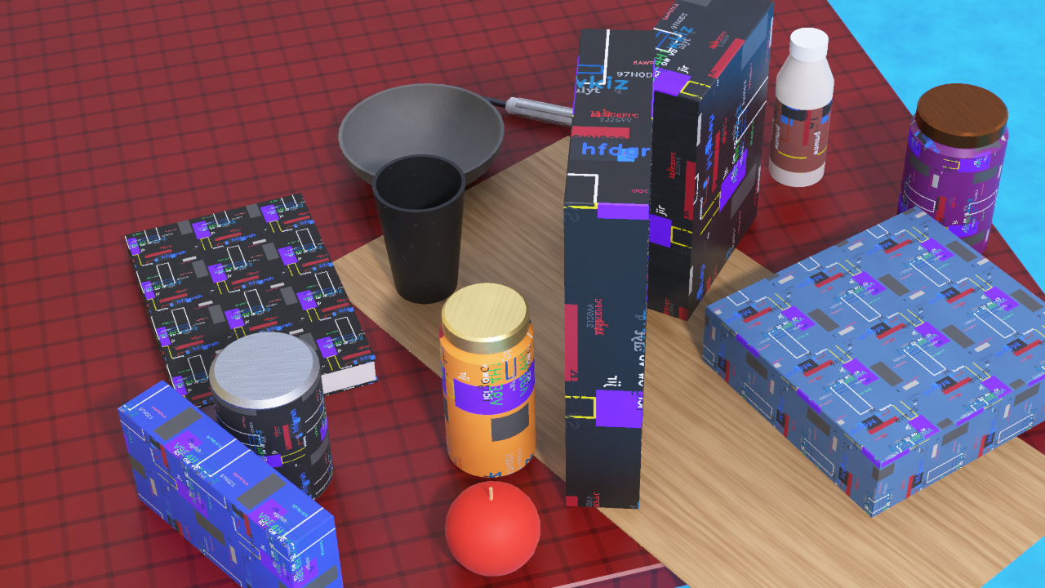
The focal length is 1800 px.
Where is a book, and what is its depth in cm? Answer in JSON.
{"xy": [246, 293], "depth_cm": 139.2}
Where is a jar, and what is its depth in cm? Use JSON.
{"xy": [488, 380], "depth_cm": 120.2}
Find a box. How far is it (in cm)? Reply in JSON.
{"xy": [226, 496], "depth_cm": 114.3}
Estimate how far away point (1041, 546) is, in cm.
217.2
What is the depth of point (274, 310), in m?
1.377
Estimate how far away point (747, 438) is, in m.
1.296
